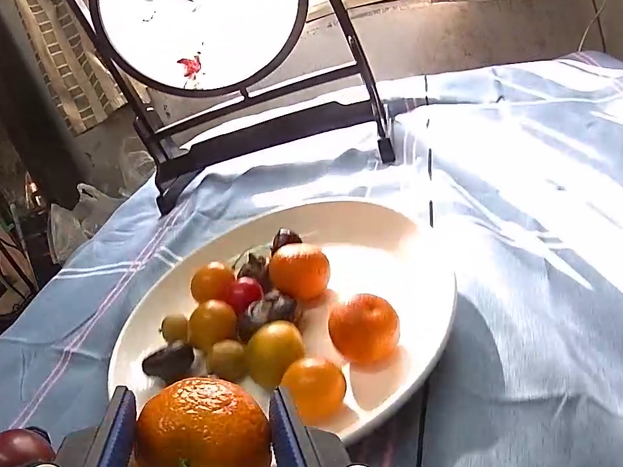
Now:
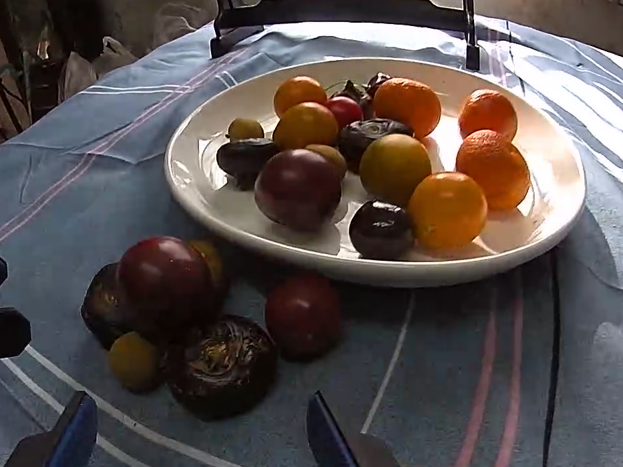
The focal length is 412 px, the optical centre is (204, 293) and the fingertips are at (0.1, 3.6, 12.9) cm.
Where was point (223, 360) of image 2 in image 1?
out of view
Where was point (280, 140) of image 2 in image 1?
[193, 338]
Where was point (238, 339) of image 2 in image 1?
out of view
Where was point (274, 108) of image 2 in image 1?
[193, 298]
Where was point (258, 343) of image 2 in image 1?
out of view
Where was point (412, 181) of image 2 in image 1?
[282, 366]
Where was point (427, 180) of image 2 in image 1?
[291, 368]
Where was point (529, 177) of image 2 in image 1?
[394, 325]
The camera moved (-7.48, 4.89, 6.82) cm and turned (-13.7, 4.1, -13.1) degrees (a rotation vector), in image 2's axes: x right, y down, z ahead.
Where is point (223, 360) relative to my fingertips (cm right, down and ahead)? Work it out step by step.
Same point in image 1: out of view, so can't triangulate
Depth by eye: about 14.5 cm
Right of the camera = (x - centre x) * depth / focal length = (223 - 204) * 14.5 / 412 = 0.7 cm
Down from the camera = (y - centre y) * depth / focal length = (360 - 293) * 14.5 / 412 = 2.4 cm
From the fingertips = (right, down, depth) - fingertips = (0.7, 2.4, 14.5) - (0.1, 3.6, 12.9) = (0.6, -1.2, 1.6) cm
If I closed now, would that point be between the fingertips? no
